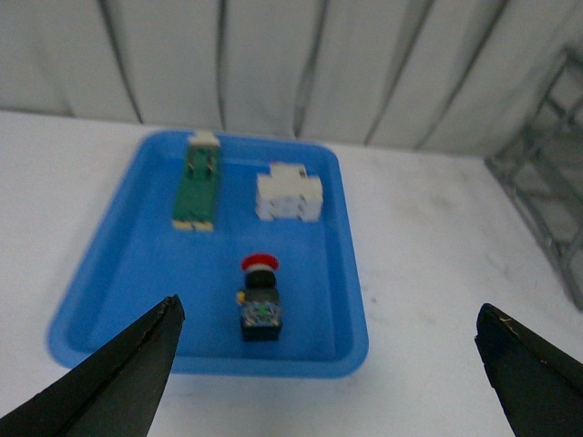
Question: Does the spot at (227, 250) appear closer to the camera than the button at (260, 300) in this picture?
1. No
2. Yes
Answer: 1

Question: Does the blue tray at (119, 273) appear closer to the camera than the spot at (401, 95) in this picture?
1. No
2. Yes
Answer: 2

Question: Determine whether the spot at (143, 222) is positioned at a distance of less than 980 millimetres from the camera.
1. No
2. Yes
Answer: 2

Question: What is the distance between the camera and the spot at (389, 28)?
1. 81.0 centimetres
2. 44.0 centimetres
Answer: 2

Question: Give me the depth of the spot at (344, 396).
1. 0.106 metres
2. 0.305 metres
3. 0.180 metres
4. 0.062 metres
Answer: 2

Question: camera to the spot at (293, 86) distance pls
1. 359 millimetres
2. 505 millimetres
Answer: 2

